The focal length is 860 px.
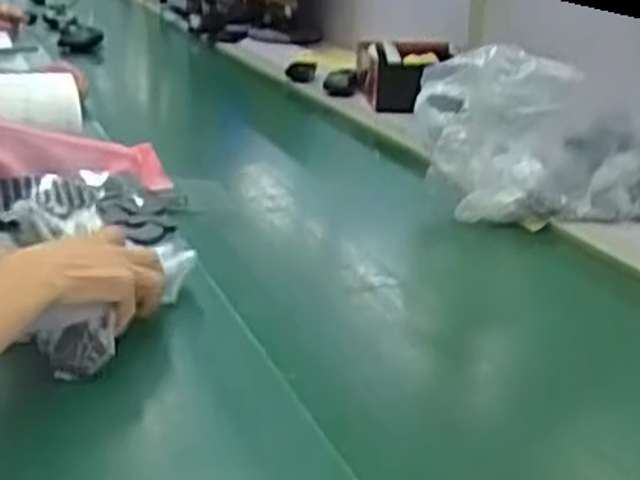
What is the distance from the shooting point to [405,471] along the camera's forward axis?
1.075 m

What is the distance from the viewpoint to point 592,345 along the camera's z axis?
40.02 inches

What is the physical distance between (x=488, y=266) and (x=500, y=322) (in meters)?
0.071

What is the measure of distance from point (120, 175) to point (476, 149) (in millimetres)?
423

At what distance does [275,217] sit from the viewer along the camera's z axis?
102.1 cm

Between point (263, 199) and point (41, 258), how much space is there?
0.433 metres

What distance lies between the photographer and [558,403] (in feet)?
3.551

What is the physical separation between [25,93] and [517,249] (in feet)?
2.329

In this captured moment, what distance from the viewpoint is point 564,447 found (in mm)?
1070

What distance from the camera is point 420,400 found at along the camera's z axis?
1052 mm

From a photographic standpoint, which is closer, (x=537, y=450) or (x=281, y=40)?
(x=537, y=450)

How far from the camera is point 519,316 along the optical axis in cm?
100.6

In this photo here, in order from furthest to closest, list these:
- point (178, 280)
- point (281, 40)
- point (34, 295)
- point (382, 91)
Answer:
point (281, 40)
point (382, 91)
point (178, 280)
point (34, 295)

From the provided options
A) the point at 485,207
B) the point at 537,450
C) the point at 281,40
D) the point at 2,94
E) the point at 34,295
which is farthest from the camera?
the point at 281,40

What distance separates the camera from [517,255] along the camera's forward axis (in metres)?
0.988

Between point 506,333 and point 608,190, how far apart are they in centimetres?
20.6

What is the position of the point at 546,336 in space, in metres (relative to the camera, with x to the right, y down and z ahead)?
(0.270, 0.115, 1.020)

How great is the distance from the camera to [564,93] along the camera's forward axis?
1024 mm

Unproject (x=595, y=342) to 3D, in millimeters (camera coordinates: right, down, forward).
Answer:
(326, 122, 1010)

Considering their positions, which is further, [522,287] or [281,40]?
[281,40]

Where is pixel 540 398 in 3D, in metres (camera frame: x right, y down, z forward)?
(0.277, 0.200, 1.075)

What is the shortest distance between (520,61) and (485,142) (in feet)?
0.363

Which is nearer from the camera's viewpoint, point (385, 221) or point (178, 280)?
point (178, 280)
